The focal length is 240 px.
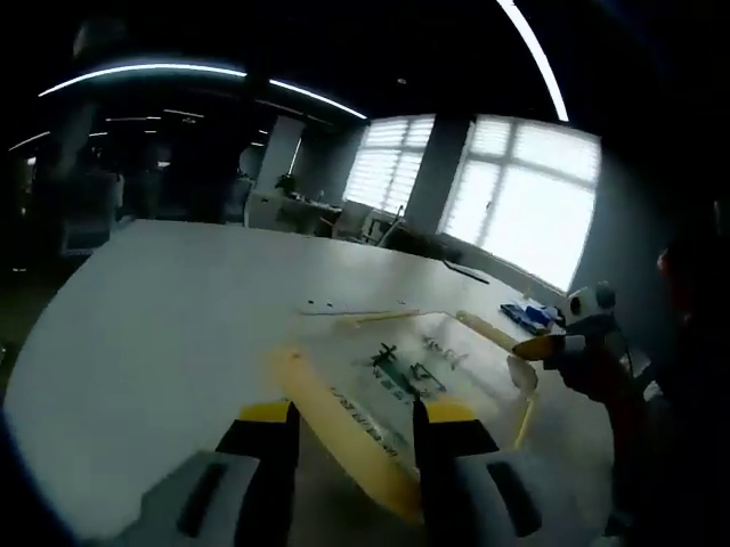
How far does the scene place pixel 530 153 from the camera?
1822 mm

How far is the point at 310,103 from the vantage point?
12.498ft

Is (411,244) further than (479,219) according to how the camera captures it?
Yes

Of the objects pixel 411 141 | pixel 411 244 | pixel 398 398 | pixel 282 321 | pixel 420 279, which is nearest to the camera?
pixel 398 398

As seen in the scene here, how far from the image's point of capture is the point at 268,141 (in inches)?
180.97

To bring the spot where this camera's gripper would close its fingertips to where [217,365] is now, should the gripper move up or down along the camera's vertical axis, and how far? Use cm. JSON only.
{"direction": "down", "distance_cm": 3.2}

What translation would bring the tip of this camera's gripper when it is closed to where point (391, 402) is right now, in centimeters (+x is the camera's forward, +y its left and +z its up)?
(0.9, -2.1, -1.8)

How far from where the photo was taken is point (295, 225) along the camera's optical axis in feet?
11.319

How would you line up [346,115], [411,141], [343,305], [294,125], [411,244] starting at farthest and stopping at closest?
[294,125] → [346,115] → [411,141] → [411,244] → [343,305]

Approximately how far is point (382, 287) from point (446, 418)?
558 mm

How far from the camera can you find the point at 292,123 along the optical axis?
468.4 centimetres

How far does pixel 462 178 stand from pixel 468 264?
1.093m

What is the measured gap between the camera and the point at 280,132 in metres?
4.643

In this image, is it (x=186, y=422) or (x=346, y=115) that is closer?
(x=186, y=422)

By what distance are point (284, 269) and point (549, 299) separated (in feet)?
7.554

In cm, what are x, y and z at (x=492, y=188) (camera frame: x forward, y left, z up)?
(226.2, -146.4, 112.9)

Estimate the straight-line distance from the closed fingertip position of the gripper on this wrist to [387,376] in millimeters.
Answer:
40

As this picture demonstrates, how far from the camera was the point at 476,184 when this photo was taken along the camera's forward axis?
7.948 feet

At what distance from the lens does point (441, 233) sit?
2.829m

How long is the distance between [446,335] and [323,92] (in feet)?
15.387

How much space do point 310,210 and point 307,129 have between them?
10.996 feet

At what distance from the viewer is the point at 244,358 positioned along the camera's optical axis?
0.246 m

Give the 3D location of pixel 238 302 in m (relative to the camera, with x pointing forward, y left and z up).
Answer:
(0.347, 0.194, -0.021)

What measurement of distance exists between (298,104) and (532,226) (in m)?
4.900

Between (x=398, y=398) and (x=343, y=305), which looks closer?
(x=398, y=398)

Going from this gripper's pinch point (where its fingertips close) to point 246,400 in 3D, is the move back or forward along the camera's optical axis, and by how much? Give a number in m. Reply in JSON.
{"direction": "forward", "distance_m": 0.071}

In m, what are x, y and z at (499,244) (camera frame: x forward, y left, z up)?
(2.234, -1.451, 0.472)
